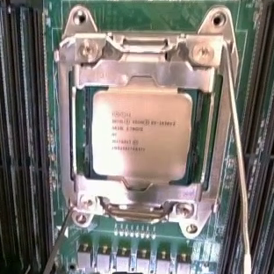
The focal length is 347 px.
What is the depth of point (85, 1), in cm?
14.3
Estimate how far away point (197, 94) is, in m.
0.145
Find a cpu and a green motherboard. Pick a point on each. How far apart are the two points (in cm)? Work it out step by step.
Cpu: at (139, 134), depth ≈ 15.3 cm
Green motherboard: at (160, 0), depth ≈ 13.9 cm
Offset in the image plane ≈ 5.3 cm
Depth offset = 15.3 - 13.9 = 1.4 cm
Total distance = sqrt(offset in the image plane^2 + depth offset^2) = sqrt(5.3^2 + 1.4^2) = 5.5 cm
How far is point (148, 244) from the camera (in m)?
0.183
